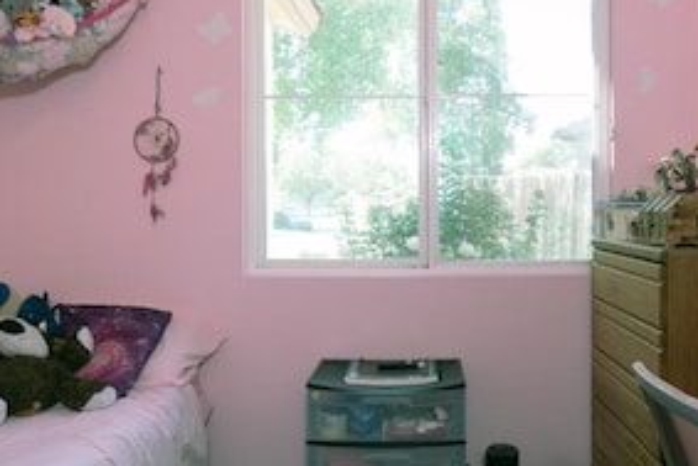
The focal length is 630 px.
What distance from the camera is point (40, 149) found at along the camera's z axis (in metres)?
2.68

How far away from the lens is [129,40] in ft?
8.50

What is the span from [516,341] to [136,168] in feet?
5.47

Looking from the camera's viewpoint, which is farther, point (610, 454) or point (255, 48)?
point (255, 48)

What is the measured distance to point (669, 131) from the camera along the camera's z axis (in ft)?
7.72

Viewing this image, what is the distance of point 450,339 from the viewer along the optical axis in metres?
2.49

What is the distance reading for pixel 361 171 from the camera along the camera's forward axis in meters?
2.62

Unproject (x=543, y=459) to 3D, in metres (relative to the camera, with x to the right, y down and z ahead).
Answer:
(0.80, 0.90, 2.46)

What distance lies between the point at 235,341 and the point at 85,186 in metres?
0.87

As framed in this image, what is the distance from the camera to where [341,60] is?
2593 mm

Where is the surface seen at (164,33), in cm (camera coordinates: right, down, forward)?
(-71, -80, 257)

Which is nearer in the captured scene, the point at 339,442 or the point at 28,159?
the point at 339,442

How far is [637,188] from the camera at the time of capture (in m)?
2.28

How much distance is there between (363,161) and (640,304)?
1250 millimetres

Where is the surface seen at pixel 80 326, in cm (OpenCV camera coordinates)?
(-95, 33, 245)

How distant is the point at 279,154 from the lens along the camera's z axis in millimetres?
2672

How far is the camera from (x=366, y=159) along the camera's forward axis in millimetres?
2610

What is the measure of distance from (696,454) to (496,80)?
189 centimetres

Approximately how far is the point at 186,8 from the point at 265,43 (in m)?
0.32

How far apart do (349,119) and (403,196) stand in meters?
0.39
